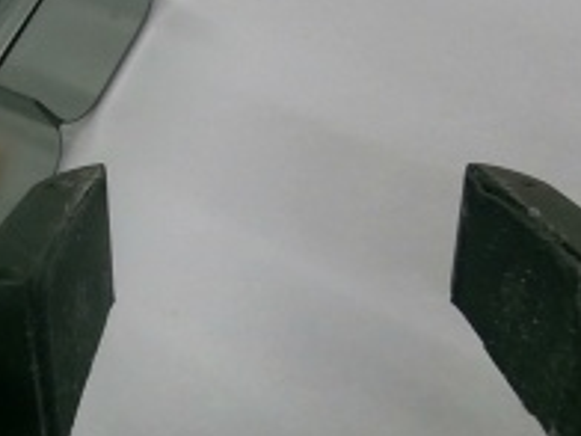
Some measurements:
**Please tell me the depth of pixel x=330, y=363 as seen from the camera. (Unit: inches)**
It's about 6.4 in away.

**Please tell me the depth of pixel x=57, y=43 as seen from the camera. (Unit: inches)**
It's about 6.8 in away.

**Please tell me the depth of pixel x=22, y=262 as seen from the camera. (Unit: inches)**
It's about 2.8 in away.

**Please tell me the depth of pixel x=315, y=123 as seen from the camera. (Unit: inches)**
It's about 7.3 in away.

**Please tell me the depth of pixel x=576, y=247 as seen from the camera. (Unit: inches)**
It's about 3.0 in away.

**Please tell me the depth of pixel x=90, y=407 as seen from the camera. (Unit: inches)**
It's about 6.7 in away.

